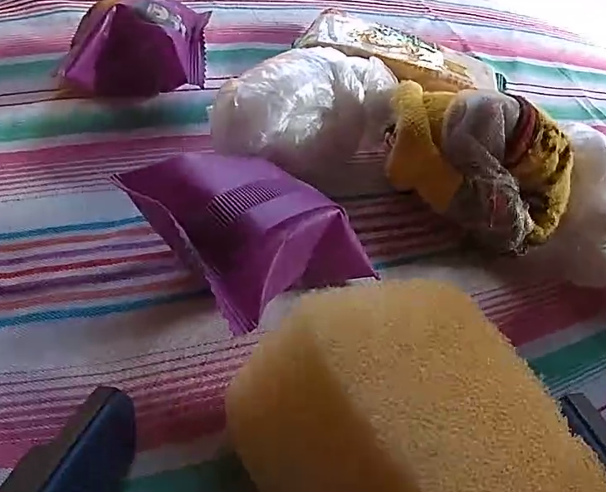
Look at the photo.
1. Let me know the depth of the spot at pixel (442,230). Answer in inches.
7.0
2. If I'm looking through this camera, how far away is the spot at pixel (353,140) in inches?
6.5
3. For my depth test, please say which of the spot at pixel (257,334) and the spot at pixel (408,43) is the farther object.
spot at pixel (408,43)
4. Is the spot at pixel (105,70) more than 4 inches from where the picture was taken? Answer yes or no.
yes
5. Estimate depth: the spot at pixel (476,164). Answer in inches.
6.0
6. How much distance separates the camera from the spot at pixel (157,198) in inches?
4.7
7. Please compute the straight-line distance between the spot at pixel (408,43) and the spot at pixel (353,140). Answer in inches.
3.7
